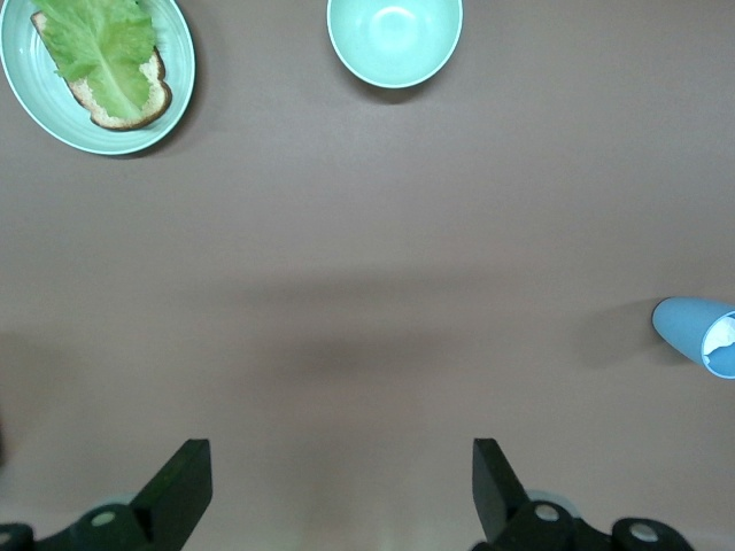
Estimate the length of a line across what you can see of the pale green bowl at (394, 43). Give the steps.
Real size ≈ 12.6 cm
Edges: (332, 44), (456, 44)
Size in pixels = 456 - 332 = 124 px
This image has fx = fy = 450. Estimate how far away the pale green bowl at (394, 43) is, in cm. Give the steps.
Depth = focal length × real size / size in pixels = 450 × 12.6 / 124 = 45.7 cm
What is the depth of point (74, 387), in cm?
57.0
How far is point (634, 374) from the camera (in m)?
0.590
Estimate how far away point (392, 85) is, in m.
0.455
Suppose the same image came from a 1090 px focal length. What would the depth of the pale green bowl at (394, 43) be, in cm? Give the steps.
Depth = focal length × real size / size in pixels = 1090 × 12.6 / 124 = 110.8 cm
